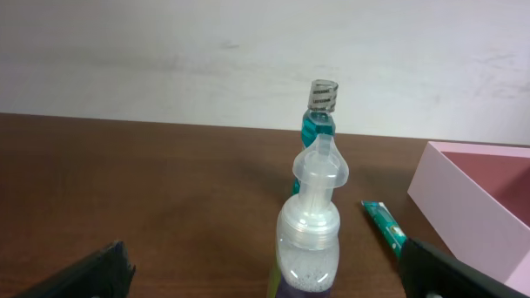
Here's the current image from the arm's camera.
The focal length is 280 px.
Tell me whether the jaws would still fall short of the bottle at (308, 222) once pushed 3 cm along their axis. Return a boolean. true
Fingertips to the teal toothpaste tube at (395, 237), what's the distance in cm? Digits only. 29.9
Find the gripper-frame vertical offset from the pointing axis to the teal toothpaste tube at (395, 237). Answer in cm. down by 16.8
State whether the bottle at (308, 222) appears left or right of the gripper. right
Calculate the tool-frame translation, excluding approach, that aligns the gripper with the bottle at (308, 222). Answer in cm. right by 2.7 / down by 5.1
